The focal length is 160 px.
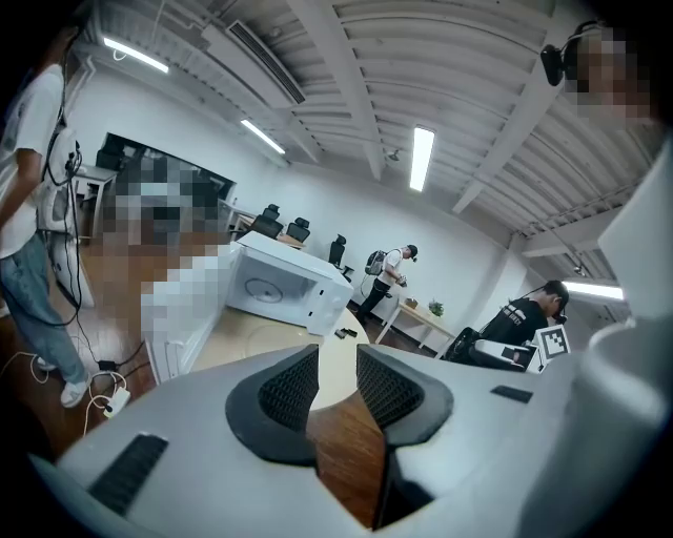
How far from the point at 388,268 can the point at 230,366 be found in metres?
2.383

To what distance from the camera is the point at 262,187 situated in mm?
4303

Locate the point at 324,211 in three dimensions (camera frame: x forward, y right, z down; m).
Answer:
(3.602, -0.293, -1.341)

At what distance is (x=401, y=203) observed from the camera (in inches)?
116.93

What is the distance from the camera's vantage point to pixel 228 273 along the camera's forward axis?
0.417 metres

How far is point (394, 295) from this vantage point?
306.2 centimetres

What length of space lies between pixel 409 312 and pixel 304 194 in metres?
3.549

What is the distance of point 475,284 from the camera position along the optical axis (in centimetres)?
246.5

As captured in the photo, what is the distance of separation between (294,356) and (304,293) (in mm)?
612

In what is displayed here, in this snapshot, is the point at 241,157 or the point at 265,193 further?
the point at 265,193

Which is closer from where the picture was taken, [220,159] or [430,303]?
[430,303]

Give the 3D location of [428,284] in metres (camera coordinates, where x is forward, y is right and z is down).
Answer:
(2.814, 1.766, 0.301)

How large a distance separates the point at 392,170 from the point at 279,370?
12.537 ft

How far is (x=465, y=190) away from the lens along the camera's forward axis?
202.5 cm

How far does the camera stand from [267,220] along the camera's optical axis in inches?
86.36

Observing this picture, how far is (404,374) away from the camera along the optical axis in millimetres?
60

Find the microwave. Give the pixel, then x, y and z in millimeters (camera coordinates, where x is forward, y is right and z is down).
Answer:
(283, 290), at (769, -268, 110)

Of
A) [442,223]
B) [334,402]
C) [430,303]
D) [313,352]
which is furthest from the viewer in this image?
[442,223]
